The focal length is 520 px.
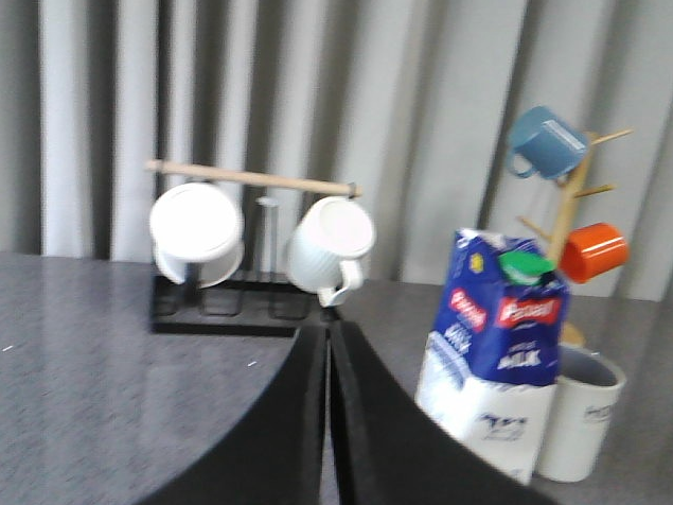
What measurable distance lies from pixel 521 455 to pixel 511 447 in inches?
0.55

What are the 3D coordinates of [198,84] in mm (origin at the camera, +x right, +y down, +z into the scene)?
(-176, -215, 659)

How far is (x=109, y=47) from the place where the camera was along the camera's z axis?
65.1 centimetres

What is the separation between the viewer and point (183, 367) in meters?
0.51

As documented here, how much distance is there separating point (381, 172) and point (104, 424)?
49.5 cm

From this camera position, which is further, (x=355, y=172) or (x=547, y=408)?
(x=355, y=172)

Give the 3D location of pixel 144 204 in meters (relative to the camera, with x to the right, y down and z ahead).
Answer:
(-0.256, -0.065, 0.695)

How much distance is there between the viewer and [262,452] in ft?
0.23

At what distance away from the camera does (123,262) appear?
2.352ft

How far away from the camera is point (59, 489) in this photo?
0.35 meters

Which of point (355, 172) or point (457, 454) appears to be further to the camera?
point (355, 172)

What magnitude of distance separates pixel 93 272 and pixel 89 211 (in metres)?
0.08

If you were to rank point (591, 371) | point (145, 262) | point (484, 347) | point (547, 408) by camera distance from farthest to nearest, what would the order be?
point (145, 262) → point (591, 371) → point (547, 408) → point (484, 347)

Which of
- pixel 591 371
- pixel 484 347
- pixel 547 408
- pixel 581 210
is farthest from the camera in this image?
pixel 581 210

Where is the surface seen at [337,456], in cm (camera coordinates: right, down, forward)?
(0.0, 3.4, 8.9)

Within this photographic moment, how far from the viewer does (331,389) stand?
0.341 feet

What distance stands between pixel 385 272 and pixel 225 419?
44.4 centimetres

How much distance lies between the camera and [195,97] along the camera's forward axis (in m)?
0.66

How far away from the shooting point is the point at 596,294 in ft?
3.07

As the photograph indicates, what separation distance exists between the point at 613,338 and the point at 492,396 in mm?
479

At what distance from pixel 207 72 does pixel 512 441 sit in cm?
54.5

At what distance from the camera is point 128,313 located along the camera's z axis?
592mm

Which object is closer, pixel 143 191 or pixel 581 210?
pixel 143 191
